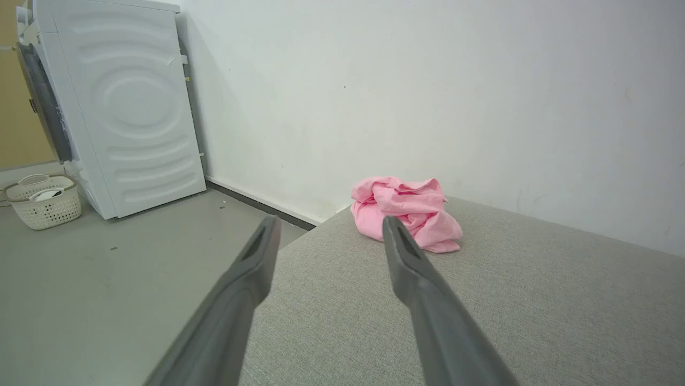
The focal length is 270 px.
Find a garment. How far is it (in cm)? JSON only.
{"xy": [386, 196], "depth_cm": 37.1}
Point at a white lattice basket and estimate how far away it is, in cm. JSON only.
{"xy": [46, 213], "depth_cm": 110.8}
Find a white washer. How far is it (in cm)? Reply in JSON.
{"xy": [100, 58], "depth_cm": 97.4}
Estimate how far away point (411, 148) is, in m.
0.757
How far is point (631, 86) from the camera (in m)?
0.455
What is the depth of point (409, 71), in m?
0.691
